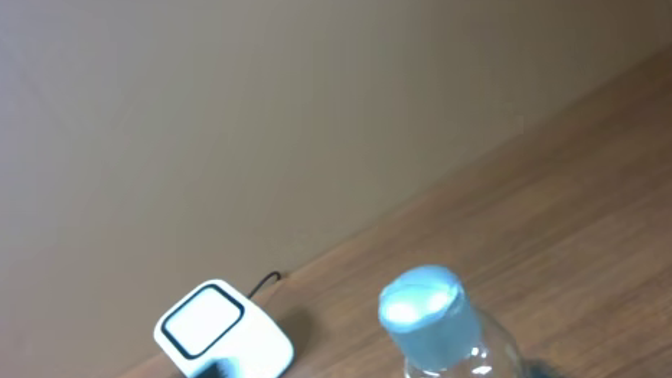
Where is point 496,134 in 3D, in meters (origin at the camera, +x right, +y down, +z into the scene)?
(0.221, -0.074, 0.626)

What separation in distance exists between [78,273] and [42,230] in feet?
0.23

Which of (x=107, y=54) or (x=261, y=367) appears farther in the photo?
(x=107, y=54)

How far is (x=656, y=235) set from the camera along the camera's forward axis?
33.6 cm

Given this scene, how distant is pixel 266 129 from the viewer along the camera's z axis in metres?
0.60

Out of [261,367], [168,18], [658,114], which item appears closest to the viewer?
[261,367]

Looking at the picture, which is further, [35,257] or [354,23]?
[35,257]

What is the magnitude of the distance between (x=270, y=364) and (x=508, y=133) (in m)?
0.43

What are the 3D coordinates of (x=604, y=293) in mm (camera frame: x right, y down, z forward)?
(193, 75, 317)

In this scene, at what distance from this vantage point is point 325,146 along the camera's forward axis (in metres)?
0.61

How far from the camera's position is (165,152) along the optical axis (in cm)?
59.5

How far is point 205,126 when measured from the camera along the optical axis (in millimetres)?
590

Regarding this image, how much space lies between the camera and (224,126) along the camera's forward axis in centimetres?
59.2

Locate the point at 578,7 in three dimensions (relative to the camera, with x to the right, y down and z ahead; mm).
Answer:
(315, -234, 587)

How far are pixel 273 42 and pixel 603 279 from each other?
435 millimetres

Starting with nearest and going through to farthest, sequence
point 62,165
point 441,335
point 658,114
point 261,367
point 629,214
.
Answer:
point 441,335 → point 629,214 → point 261,367 → point 658,114 → point 62,165

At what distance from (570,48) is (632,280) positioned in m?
0.39

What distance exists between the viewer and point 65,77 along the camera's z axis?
22.08 inches

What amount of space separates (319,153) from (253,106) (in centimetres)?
10.1

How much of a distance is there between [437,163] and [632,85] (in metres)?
0.26

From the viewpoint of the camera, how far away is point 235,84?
22.80 inches

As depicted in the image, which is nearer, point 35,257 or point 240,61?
point 240,61

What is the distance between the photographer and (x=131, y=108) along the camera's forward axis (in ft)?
1.89
